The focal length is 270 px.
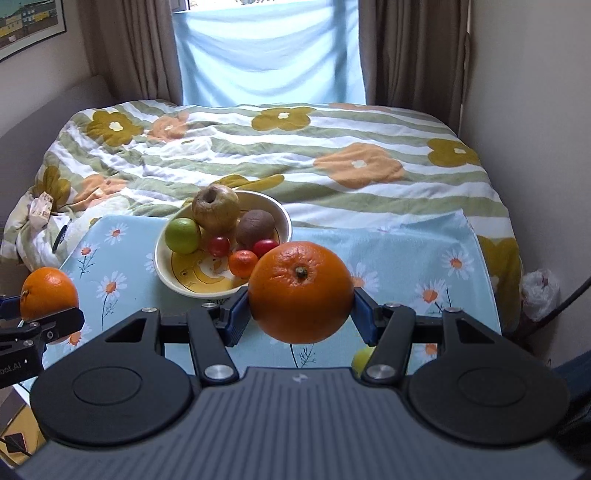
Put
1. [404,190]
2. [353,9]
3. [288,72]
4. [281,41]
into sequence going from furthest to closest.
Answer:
[288,72], [281,41], [353,9], [404,190]

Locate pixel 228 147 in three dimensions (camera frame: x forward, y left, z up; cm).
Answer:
(100.1, 26.6, 30.3)

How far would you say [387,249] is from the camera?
14.74 inches

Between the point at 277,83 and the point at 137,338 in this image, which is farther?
the point at 277,83

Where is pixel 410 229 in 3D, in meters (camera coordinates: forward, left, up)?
(0.418, -0.180, -0.005)

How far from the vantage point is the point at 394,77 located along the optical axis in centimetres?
122.3

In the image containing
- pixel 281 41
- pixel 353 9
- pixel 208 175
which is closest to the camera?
pixel 208 175

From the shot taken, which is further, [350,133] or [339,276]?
[350,133]

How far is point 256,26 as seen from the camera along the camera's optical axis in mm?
1232

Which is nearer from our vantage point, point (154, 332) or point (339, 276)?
point (154, 332)

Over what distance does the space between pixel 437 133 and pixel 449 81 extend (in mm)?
408

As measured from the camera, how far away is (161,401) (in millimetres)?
43

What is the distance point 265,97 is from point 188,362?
5.115ft

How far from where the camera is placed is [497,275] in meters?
0.51

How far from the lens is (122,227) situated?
44.5 cm

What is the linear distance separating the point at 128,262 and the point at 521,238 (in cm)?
111.1

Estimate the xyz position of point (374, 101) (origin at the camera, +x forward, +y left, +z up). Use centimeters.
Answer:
(136.9, -41.8, 68.9)

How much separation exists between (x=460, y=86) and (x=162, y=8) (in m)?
1.66

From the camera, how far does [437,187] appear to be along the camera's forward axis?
72.4 cm

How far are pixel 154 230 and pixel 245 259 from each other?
217 millimetres

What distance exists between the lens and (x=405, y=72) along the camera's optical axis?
1.18m

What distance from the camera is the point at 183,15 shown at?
1165 mm

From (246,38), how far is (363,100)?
2.563 feet
